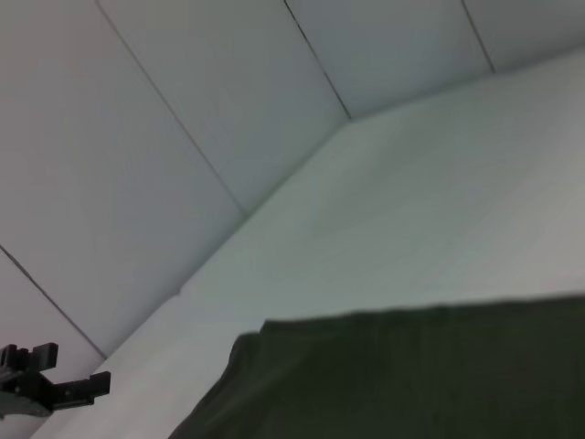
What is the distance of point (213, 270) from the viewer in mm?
985

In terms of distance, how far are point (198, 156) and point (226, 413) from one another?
0.62 metres

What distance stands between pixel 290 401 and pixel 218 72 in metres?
0.76

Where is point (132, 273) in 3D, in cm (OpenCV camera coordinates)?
(-29.5, 9.1, 99.1)

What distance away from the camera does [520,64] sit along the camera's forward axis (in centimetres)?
97.2

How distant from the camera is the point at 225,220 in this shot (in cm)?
111.2

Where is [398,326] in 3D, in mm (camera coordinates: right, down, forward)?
(96, 99, 527)

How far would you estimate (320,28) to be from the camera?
46.44 inches

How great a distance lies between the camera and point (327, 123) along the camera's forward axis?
1.29 m

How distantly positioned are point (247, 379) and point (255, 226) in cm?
48.3

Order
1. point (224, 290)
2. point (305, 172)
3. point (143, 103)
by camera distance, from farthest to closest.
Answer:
1. point (305, 172)
2. point (143, 103)
3. point (224, 290)

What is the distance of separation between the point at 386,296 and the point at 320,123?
29.69 inches

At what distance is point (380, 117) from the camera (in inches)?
46.83

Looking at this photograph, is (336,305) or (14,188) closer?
(336,305)

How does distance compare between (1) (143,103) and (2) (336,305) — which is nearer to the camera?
(2) (336,305)

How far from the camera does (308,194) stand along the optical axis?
1.03m

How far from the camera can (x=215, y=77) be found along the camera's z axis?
3.629ft

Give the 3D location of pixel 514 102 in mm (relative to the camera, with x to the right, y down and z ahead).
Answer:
(325, -179, 839)

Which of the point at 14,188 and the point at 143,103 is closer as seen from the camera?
the point at 14,188

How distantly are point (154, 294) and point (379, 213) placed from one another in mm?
470

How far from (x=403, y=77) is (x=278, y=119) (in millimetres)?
275

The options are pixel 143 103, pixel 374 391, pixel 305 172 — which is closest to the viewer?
pixel 374 391

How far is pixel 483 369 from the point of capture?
419 millimetres
